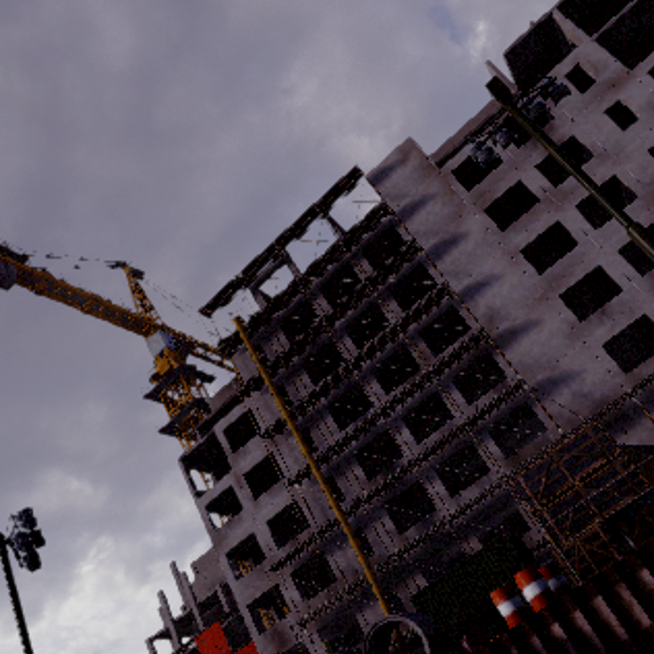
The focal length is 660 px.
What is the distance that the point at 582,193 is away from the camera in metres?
40.6

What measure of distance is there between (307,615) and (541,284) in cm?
2515

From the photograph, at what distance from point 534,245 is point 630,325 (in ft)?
28.3

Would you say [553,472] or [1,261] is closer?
[553,472]

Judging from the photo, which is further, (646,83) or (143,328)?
(143,328)

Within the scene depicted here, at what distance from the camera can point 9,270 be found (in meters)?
58.0

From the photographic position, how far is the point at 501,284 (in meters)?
41.3

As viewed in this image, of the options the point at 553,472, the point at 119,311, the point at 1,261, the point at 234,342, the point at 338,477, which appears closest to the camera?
the point at 553,472

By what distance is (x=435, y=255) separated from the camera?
44313 millimetres

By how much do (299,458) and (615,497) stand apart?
32.6 metres

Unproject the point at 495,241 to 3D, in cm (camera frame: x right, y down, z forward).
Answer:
(1066, -522, 4245)

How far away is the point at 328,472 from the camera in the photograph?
4313 cm

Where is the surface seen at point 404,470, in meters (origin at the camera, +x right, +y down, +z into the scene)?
(4.71, 8.86, 39.41)

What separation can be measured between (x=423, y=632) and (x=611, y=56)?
39998 mm

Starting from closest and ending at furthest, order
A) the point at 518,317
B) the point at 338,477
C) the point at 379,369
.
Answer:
the point at 518,317
the point at 338,477
the point at 379,369

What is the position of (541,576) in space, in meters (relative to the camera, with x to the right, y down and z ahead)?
(4.59, 5.37, 13.56)

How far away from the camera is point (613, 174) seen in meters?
40.0

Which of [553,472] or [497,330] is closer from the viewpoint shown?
[553,472]

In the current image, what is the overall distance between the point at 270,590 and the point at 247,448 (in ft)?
33.3

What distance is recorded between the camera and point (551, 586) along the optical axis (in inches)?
569

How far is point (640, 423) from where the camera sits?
34596 mm

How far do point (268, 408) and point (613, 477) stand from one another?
35.3m

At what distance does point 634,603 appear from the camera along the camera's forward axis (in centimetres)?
1182
